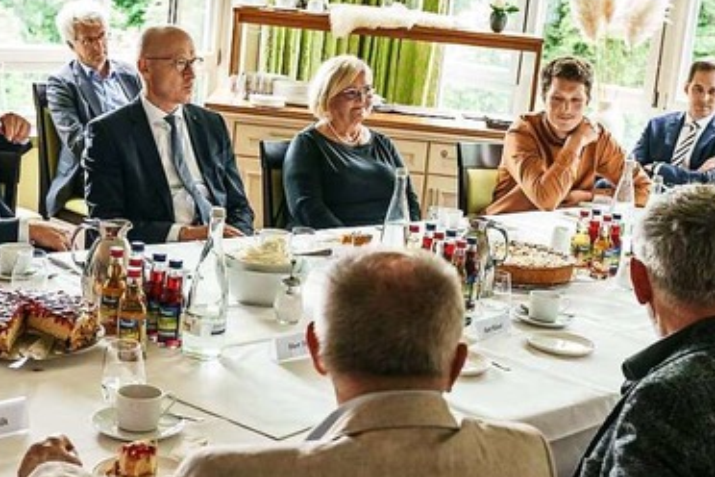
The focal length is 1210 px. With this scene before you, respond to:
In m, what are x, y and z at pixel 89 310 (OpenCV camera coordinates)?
(-0.49, 0.13, 2.23)

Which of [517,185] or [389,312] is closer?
[389,312]

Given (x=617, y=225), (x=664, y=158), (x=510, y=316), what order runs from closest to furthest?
1. (x=510, y=316)
2. (x=617, y=225)
3. (x=664, y=158)

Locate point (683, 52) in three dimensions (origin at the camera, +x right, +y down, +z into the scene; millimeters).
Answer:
(1674, -953, 6174)

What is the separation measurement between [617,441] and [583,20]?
474 cm

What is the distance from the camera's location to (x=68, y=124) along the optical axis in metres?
4.74

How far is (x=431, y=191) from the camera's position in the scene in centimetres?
567

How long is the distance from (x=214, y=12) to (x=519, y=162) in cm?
258

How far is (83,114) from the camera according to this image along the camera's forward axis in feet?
16.2

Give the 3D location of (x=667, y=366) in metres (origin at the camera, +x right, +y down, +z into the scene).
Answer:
(0.43, 0.18, 1.68)

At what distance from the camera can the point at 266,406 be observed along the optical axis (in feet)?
6.74

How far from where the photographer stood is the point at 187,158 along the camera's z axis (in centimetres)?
377

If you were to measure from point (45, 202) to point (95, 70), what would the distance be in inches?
31.1

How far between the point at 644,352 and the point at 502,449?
0.49 meters

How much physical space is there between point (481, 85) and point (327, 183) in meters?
3.04

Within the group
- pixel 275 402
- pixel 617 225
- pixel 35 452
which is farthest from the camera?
pixel 617 225

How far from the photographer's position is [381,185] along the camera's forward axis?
4.00 metres

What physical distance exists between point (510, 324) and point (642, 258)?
89 cm

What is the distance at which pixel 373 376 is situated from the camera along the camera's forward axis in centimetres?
137

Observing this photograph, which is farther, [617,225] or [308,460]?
[617,225]

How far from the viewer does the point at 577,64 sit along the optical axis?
4462 mm

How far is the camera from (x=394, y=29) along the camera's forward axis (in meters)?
5.76

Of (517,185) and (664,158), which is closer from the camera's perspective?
(517,185)
